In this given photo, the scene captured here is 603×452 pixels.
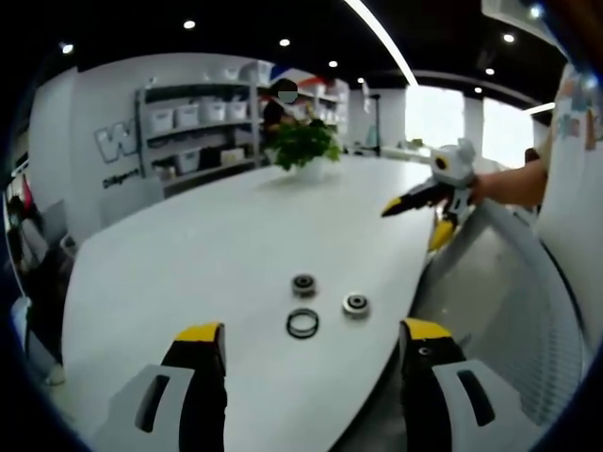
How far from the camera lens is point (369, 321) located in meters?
0.262

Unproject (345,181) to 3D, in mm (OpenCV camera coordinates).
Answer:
(181, -252, 962)

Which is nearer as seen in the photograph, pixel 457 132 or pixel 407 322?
pixel 407 322

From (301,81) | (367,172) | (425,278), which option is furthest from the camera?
(301,81)

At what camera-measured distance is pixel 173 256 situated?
1.380 ft

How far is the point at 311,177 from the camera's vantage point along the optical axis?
941 mm

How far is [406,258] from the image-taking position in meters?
0.389

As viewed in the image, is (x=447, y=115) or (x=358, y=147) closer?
(x=358, y=147)

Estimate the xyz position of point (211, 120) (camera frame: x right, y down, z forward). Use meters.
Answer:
(-1.061, -1.225, 1.759)

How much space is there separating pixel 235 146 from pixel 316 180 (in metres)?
2.226

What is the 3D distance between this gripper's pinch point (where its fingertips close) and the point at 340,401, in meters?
0.140

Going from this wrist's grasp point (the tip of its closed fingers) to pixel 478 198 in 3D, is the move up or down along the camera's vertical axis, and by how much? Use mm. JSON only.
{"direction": "up", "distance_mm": 119}

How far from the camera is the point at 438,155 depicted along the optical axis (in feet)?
0.844

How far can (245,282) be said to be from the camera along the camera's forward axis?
1.136 feet

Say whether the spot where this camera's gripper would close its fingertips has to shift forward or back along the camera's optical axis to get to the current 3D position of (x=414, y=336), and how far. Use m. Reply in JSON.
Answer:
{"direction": "back", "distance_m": 0.034}

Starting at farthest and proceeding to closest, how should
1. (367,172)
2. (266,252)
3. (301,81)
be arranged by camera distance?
(301,81) > (367,172) > (266,252)

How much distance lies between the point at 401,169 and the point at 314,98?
2.517 metres

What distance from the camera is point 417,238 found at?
0.455 meters

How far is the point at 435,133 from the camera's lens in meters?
3.593

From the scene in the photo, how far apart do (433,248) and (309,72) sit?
4.385 m

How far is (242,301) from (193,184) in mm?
2541

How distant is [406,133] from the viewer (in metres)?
4.007

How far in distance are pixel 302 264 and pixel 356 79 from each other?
5472 mm

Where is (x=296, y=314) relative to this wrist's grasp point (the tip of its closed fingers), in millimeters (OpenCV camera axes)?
(-22, 64, 164)

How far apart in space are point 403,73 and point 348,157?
367.9cm

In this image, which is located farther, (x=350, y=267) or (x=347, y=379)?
(x=350, y=267)

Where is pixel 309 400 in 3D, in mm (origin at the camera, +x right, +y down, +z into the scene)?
(1, 186, 165)
